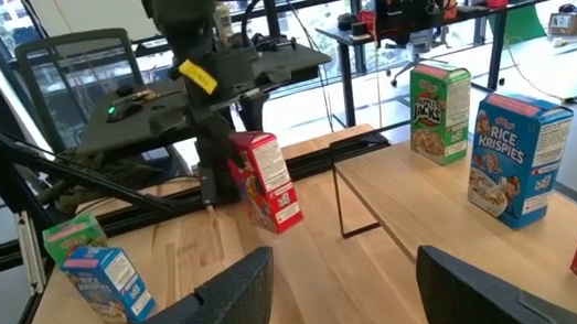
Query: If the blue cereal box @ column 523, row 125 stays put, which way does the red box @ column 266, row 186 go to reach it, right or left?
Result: right
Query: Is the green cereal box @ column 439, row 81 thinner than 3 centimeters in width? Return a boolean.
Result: false
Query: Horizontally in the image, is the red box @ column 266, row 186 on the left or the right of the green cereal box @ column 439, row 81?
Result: left
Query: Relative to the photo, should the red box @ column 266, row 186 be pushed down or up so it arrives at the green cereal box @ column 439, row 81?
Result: up
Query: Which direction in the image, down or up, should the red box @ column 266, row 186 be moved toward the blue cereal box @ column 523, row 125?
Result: up
